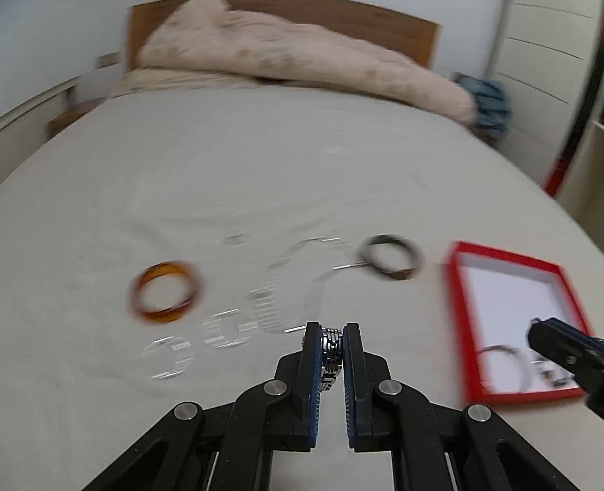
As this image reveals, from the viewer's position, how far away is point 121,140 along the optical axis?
1.974ft

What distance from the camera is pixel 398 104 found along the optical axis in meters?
1.130

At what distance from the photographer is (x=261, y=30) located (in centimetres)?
110.3

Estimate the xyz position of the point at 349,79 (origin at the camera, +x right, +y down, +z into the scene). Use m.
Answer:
(0.184, -0.712, 1.082)

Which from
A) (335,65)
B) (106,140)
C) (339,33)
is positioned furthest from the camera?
(339,33)

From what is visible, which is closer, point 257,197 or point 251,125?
point 257,197

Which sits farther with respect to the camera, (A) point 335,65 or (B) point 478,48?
(B) point 478,48

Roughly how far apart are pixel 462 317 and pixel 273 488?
24.2 centimetres

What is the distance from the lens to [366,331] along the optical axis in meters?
0.266

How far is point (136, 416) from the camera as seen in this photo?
0.177m

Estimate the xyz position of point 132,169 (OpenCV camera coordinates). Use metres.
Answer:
(-0.331, -0.147, 0.478)

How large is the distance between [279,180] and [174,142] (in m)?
0.301

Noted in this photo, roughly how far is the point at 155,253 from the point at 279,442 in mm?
310

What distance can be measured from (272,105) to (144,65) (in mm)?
772

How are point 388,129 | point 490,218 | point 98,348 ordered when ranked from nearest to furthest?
1. point 98,348
2. point 490,218
3. point 388,129

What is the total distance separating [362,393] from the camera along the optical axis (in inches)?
2.80

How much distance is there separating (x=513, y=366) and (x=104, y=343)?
0.421m

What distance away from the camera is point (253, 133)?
640 mm

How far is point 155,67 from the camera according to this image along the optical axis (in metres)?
1.029

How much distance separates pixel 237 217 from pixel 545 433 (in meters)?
0.455

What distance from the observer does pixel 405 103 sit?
3.818 ft

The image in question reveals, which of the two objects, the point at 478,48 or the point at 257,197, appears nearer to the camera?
the point at 257,197

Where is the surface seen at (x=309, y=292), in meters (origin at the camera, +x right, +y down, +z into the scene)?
(0.007, 0.049, 0.296)
